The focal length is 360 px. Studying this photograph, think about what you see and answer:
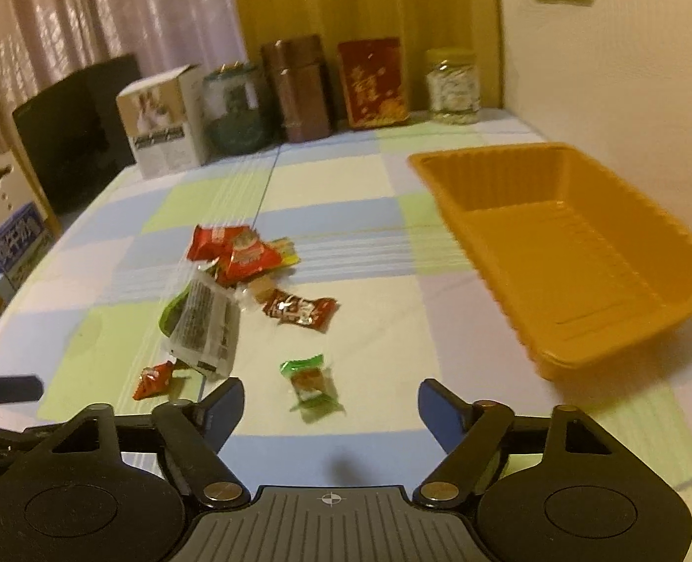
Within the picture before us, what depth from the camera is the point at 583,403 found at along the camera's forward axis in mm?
196

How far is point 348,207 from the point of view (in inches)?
16.77

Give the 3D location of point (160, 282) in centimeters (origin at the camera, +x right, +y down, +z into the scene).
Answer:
(-19.8, 0.1, 36.3)

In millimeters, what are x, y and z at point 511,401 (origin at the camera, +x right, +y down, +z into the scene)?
(106, 75, 210)

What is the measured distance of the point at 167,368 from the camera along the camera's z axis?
0.252 metres

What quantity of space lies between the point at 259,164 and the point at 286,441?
0.489 metres

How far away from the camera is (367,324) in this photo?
0.281 meters

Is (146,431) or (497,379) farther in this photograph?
(497,379)

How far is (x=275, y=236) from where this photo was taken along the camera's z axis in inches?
15.75

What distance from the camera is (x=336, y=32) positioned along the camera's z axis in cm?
58.7

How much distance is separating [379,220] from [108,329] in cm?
30.5

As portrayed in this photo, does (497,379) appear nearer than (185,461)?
No

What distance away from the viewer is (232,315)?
0.298m

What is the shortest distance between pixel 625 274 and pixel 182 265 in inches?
17.94

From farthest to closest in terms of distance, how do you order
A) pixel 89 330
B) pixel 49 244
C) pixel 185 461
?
1. pixel 49 244
2. pixel 89 330
3. pixel 185 461

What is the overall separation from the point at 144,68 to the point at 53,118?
80.1 cm

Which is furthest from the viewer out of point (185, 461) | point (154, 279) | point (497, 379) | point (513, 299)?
point (154, 279)

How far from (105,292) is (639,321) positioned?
19.24 inches

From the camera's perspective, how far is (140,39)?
118.8 cm

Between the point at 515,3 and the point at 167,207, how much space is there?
707mm

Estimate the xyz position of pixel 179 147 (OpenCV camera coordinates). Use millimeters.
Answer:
(-296, -244, 590)

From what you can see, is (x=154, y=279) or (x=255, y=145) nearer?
(x=154, y=279)

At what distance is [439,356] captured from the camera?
0.247 m
